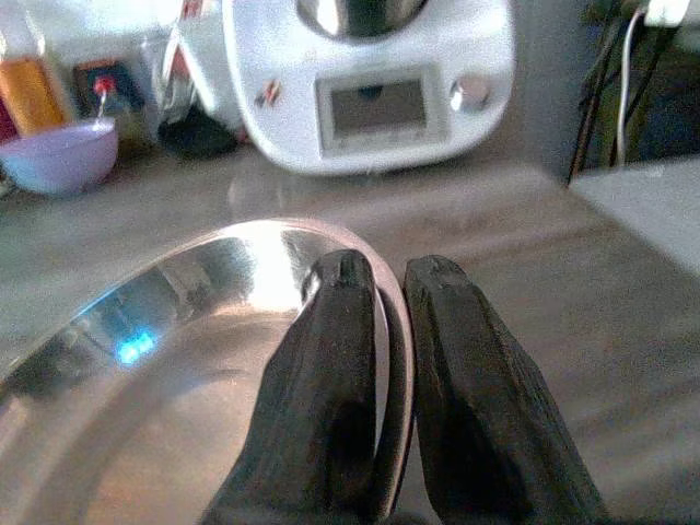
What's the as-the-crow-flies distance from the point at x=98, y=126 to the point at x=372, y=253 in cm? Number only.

58.1

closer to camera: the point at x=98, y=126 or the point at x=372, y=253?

point at x=372, y=253

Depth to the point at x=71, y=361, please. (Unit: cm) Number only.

18.7

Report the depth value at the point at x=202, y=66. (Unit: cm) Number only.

56.5

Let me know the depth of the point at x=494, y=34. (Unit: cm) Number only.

40.9

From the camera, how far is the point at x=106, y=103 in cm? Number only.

57.9

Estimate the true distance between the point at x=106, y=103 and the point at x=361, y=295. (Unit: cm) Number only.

63.0

